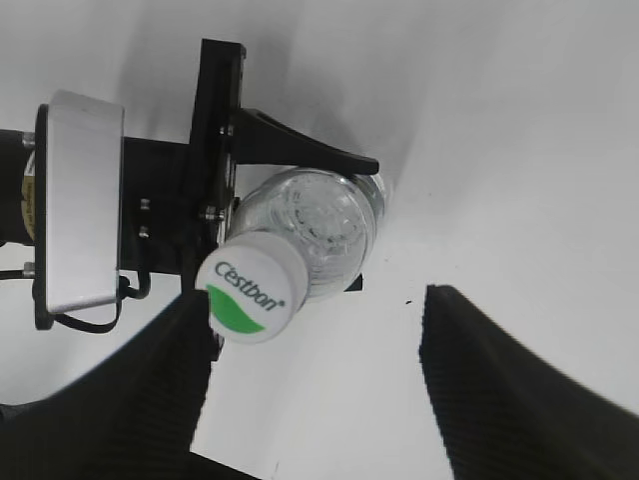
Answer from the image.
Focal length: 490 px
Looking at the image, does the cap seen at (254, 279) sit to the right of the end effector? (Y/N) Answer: N
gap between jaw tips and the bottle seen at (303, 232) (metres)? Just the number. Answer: 0.072
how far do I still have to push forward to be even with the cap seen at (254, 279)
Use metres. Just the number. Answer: 0.017
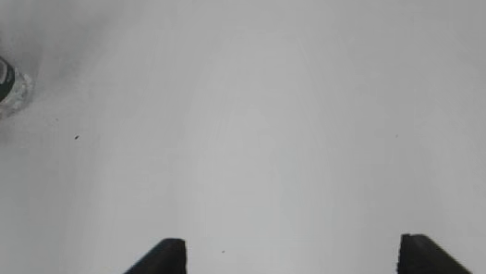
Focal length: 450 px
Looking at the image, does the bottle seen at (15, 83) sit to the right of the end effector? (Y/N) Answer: N
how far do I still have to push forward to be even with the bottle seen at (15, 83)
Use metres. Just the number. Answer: 0.313
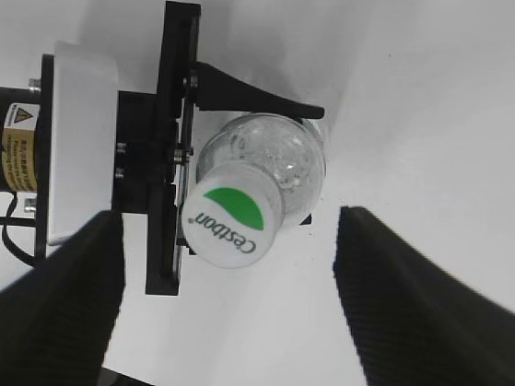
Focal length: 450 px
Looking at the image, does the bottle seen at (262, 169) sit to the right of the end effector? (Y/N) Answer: Y
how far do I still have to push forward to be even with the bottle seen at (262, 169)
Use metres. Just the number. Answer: 0.031
